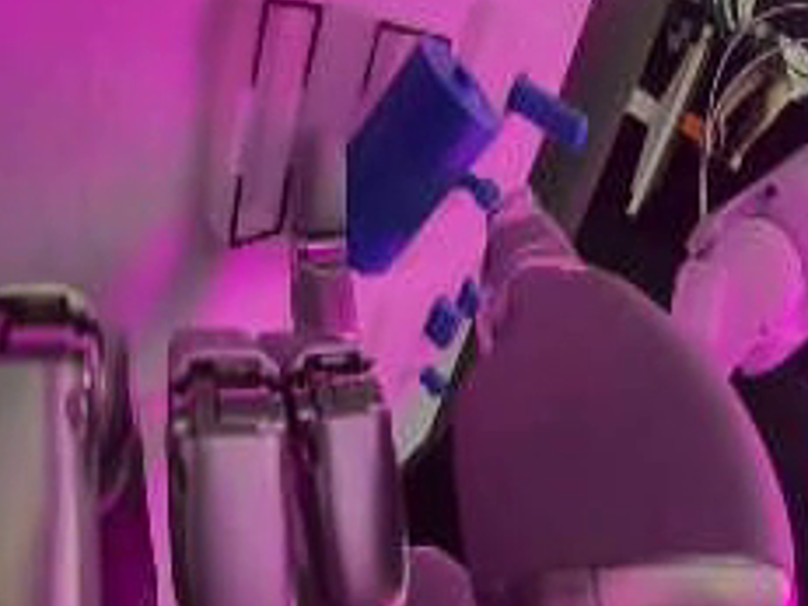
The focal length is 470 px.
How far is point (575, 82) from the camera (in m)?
0.35
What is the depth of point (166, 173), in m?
0.11
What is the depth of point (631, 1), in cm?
39.7
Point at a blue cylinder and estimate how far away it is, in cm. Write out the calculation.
Pixel: (435, 117)
Edge pixels: (361, 127), (446, 194)
Size in the image = √((446 - 361)² + (194 - 127)²) = 108 px
True size ≈ 3.0 cm
Distance from the camera = focal length × true size / size in the image = 470 × 3.0 / 108 = 13.1 cm
